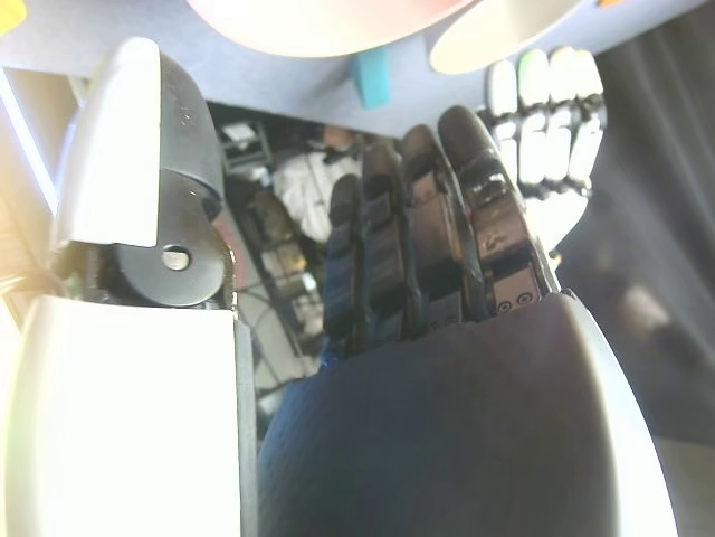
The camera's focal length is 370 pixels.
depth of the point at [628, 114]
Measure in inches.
28.1

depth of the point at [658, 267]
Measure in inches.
30.1

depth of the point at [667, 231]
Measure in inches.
29.1

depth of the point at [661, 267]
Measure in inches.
29.9

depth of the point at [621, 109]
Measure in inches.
28.2

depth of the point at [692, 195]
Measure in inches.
27.8

